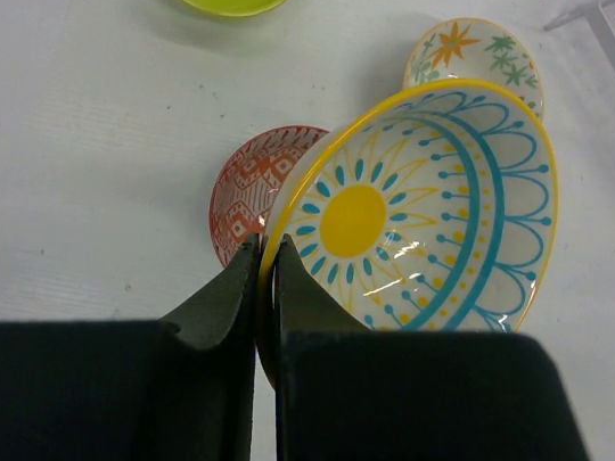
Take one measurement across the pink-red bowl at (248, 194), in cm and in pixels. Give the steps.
Physical size: about 8.9 cm
Edges: (213, 244), (290, 126)
Apparent size = sqrt((290 - 213)^2 + (244 - 126)^2) = 141 px
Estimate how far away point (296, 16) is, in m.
0.346
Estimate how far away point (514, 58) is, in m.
0.339
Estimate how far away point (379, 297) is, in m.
0.186
